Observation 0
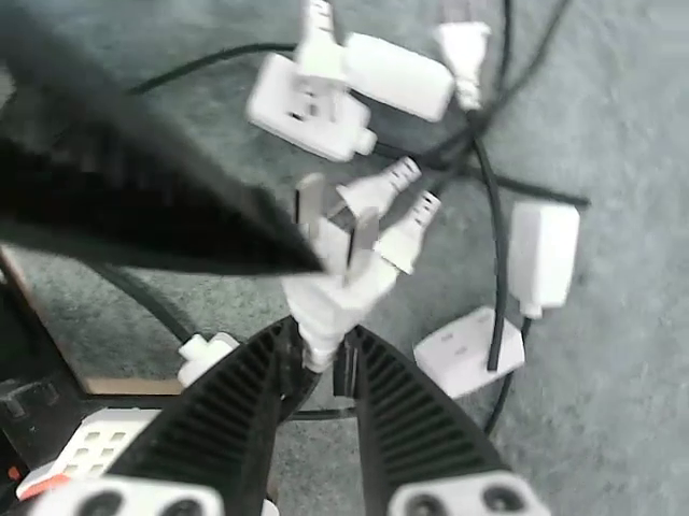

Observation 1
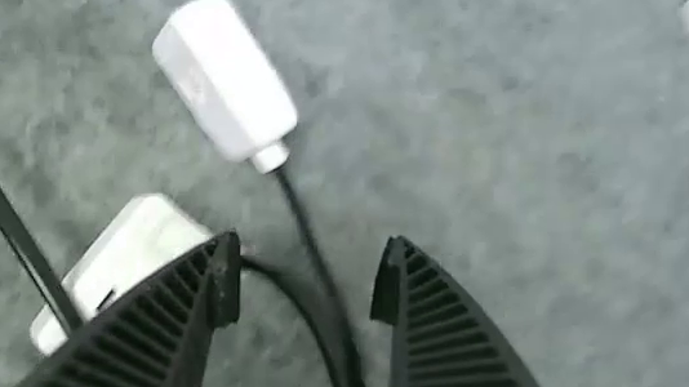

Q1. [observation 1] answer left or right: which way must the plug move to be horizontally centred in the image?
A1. right

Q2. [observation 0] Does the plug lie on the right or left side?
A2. right

